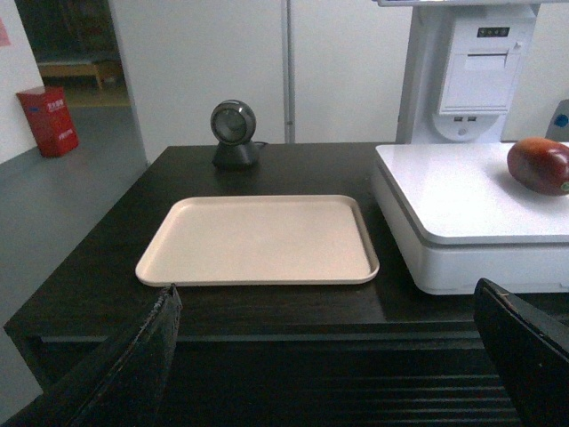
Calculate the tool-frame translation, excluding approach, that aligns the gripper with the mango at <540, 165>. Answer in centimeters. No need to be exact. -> Right by 27 centimeters / down by 8 centimeters.
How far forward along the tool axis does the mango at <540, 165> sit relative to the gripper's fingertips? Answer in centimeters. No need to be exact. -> Approximately 30 centimeters.
